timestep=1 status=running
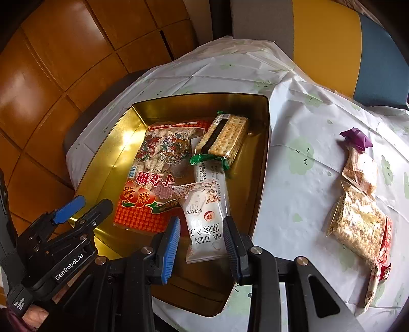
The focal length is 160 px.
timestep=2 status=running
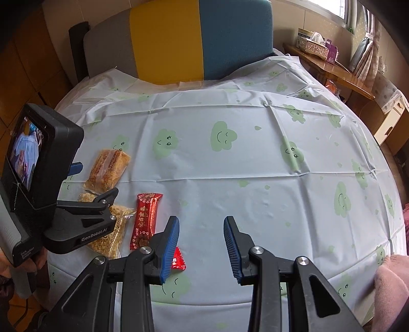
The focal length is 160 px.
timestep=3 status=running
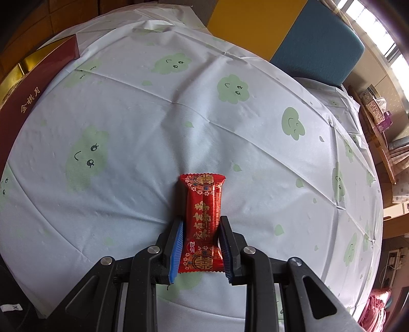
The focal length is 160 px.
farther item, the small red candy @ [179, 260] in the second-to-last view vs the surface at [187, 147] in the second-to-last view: The surface at [187, 147] in the second-to-last view
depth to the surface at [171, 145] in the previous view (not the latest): 0.26 meters
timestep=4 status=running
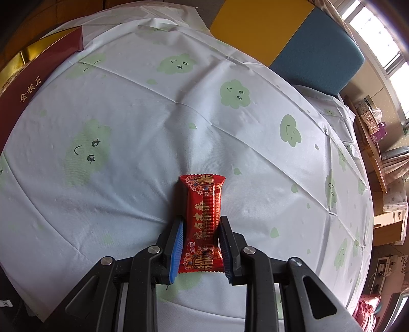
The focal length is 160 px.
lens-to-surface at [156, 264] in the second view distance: 0.07 meters
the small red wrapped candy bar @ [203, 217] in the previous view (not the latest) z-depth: 0.11 meters
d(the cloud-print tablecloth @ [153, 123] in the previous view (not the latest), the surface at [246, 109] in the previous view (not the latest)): 0.11 meters
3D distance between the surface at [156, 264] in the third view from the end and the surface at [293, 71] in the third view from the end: 0.72 meters
